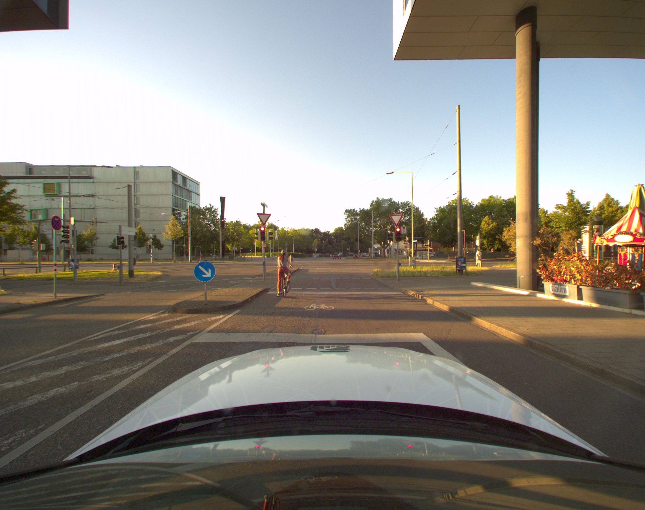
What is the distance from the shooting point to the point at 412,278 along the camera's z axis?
50.4 ft

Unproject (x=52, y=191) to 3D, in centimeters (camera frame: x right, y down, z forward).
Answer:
(-7712, -1732, 6781)

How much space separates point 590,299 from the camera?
633cm

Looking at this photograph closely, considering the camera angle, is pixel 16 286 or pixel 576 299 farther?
pixel 16 286

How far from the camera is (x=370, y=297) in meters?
8.97

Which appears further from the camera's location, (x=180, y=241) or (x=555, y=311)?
(x=180, y=241)

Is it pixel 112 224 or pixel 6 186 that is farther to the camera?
pixel 112 224

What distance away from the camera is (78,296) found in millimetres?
10186

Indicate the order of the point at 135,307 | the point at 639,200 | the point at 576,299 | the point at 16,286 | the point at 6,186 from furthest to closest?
the point at 6,186 > the point at 16,286 > the point at 639,200 > the point at 135,307 > the point at 576,299

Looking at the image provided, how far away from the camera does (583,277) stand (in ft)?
21.0

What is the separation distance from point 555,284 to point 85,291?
19394mm

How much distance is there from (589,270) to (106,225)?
93840mm

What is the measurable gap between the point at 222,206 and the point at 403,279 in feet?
223

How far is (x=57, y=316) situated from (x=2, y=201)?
1134 inches

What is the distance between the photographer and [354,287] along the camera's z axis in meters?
11.8

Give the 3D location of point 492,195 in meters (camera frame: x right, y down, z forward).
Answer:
(45.87, -15.96, 66.89)

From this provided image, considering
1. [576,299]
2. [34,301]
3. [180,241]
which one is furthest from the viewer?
[180,241]

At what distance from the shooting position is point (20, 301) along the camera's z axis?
8.51 meters

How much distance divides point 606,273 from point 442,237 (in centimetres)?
6052

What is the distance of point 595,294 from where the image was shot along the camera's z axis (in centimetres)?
618

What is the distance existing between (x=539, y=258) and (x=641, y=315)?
4.22m

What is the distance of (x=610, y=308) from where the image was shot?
233 inches

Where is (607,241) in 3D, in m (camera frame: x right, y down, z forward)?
(8.64, -0.37, 7.43)
